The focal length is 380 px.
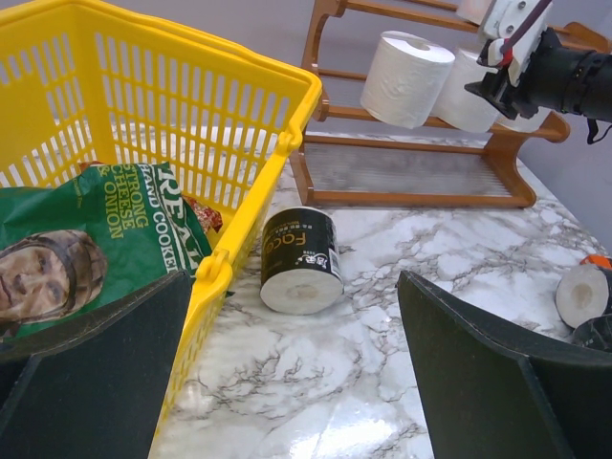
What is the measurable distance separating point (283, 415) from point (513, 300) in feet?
1.365

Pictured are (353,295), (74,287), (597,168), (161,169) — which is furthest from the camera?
(597,168)

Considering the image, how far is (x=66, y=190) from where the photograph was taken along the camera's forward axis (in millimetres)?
324

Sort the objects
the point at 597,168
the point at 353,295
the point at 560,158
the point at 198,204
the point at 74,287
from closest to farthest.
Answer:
the point at 74,287 < the point at 198,204 < the point at 353,295 < the point at 597,168 < the point at 560,158

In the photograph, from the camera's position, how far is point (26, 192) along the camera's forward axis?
0.314 meters

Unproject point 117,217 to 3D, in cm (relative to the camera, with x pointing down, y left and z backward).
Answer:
(-1.6, 18.9, -36.8)

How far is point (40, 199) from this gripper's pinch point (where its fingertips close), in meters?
0.278

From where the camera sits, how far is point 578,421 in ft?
0.179

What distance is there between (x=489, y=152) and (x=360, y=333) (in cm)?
60.1

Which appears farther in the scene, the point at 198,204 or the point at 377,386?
the point at 198,204

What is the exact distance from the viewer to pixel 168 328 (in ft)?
0.425

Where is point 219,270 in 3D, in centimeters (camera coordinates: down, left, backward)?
(2.1, 5.2, -22.0)

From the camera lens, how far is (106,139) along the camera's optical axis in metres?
0.527

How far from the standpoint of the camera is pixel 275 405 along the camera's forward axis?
1.341 feet

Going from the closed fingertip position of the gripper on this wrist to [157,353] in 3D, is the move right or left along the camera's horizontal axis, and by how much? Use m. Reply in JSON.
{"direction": "left", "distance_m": 0.043}

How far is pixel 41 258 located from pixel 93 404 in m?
0.285

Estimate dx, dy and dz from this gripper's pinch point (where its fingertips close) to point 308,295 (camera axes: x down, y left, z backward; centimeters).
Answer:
(5.5, -0.6, -30.7)

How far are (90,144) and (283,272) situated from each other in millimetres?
336

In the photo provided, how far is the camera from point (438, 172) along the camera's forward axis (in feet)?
2.627

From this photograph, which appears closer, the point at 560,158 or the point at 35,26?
the point at 35,26

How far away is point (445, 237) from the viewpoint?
662mm

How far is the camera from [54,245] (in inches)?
12.58

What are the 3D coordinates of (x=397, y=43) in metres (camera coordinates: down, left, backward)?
(-0.264, -0.123, -0.516)

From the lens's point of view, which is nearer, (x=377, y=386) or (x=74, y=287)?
(x=74, y=287)

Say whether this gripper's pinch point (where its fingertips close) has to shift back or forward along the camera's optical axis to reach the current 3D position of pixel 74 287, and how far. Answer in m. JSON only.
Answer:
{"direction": "forward", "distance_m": 0.178}

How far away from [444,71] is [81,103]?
48.9cm

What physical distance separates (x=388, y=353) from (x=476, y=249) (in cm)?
29.3
